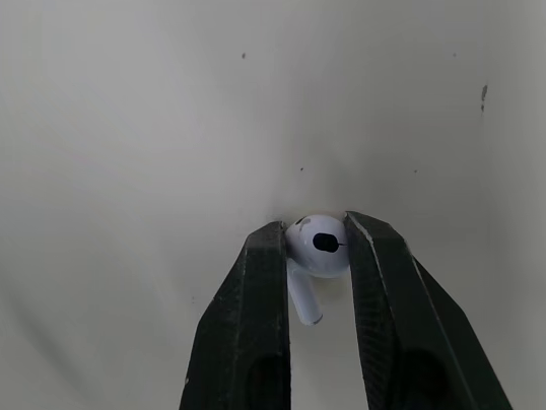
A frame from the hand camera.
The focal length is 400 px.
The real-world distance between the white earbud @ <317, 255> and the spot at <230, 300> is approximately 2.8 cm.
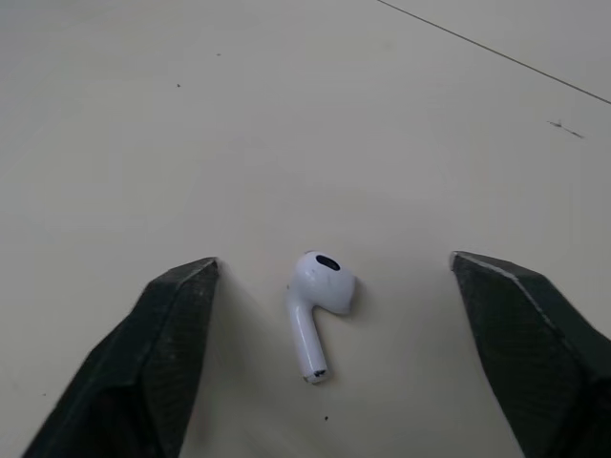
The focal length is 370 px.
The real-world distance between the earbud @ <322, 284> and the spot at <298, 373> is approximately 2.2 cm.
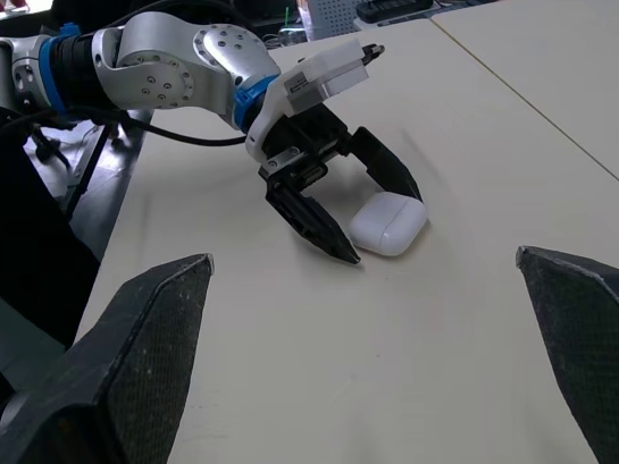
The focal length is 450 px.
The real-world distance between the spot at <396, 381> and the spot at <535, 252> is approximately 16.0 cm.
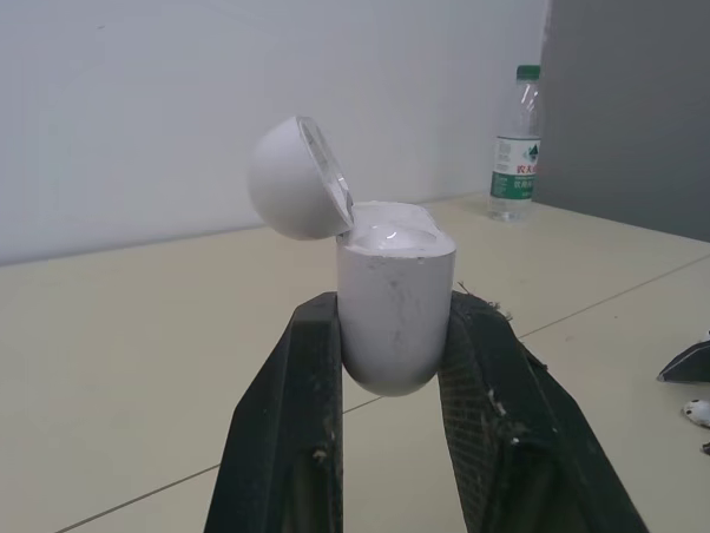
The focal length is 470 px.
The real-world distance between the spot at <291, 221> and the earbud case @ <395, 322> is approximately 2.4 cm.
